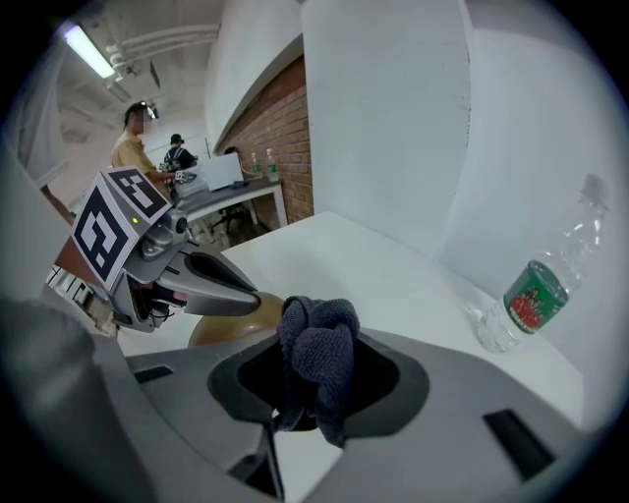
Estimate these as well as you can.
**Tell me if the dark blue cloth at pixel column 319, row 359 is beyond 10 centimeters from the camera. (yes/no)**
no

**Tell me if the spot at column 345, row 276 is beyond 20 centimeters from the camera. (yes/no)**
yes

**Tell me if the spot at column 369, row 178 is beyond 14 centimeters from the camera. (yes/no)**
yes

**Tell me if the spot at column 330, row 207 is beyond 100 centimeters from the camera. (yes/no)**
no

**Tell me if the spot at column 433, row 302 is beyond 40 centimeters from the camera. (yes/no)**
no

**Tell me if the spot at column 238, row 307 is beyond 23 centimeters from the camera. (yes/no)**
no

